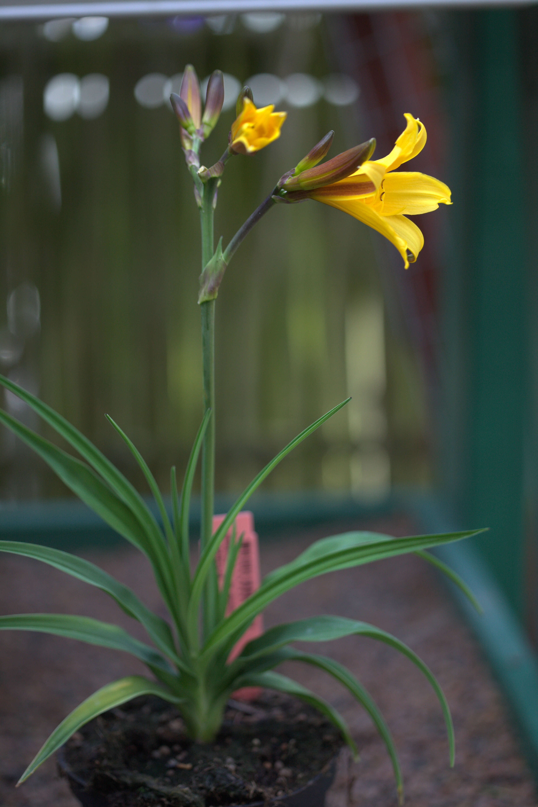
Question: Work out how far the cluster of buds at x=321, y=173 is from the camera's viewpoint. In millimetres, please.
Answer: Roughly 475 millimetres.

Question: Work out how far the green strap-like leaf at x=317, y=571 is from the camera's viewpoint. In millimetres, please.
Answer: Roughly 526 millimetres.

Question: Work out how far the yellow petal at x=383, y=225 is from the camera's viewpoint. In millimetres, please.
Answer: Roughly 490 millimetres.

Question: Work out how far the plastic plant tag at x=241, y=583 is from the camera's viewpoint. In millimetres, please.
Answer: Roughly 611 millimetres.

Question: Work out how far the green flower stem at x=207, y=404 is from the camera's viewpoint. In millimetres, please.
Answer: Roughly 525 millimetres.

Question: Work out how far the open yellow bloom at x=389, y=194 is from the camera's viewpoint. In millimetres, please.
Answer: Roughly 494 millimetres.

